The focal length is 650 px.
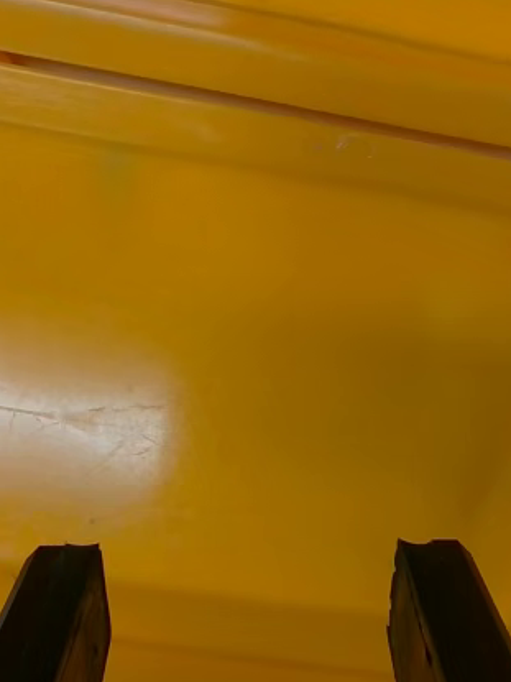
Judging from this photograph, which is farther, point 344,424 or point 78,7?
point 344,424

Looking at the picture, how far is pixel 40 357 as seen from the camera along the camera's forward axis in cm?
26.9

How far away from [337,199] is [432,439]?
11.8 centimetres

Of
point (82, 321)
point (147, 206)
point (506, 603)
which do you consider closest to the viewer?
point (147, 206)

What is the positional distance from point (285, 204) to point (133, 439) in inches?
4.89

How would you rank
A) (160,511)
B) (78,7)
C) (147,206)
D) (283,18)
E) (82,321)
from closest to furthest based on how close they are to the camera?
(78,7) → (283,18) → (147,206) → (82,321) → (160,511)

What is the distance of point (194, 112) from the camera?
0.160 m

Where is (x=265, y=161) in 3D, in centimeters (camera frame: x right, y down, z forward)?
(0.3, -4.7, 16.6)

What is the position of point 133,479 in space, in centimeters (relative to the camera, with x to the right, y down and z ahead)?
(-5.5, 6.1, 29.9)

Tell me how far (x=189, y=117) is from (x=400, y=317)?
134 millimetres

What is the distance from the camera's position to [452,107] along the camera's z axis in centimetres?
15.9

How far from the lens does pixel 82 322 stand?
0.858ft

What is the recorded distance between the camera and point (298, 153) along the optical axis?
0.541 ft

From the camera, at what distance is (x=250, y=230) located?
9.57 inches

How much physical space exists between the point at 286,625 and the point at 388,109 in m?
0.273

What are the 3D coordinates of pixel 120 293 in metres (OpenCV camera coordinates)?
(-0.053, -0.019, 0.255)

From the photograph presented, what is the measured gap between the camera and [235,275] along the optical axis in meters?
0.252

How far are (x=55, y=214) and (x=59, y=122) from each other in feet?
0.267

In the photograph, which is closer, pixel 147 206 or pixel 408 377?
pixel 147 206

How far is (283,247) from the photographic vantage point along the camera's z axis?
0.809 ft

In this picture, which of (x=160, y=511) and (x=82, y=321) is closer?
(x=82, y=321)

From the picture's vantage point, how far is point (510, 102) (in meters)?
0.159

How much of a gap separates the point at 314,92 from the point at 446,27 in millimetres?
82
